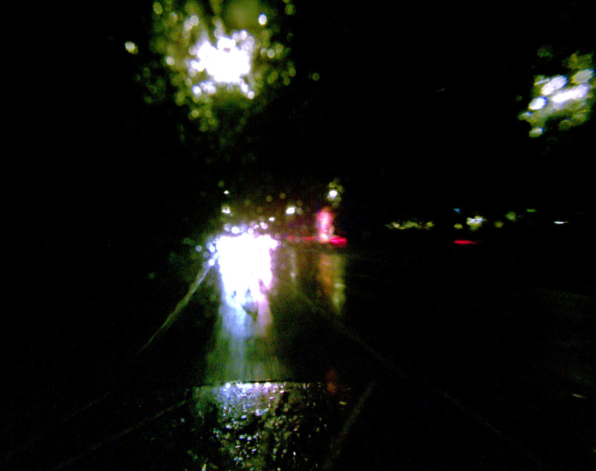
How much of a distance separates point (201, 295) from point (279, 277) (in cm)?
376

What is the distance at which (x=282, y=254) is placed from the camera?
25.5m

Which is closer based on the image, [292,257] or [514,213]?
[292,257]

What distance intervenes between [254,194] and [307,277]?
27.1 metres

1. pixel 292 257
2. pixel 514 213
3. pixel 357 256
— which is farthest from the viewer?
pixel 514 213

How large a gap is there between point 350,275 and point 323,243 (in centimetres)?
1905

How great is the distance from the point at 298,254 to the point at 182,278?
1394 centimetres

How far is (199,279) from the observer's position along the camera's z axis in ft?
35.4

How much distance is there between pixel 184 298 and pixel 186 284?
210cm

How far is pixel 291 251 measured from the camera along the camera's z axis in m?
29.4

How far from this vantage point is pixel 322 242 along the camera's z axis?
100ft

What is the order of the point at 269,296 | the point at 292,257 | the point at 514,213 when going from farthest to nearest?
the point at 514,213, the point at 292,257, the point at 269,296

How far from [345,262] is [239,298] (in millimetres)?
10036

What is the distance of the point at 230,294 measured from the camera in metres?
8.42

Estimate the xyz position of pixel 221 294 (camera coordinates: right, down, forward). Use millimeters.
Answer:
(-2391, 1832, 8654)

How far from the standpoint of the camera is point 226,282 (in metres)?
10.6

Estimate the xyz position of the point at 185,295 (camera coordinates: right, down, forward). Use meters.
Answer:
(-3.20, 1.72, 7.83)

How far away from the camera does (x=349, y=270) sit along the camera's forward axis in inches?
505

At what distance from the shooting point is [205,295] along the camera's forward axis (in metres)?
8.35

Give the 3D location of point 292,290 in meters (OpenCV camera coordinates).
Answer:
(-0.16, 1.72, 8.75)

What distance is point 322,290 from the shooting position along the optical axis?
8.69 metres

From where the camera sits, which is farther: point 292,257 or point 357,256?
point 292,257
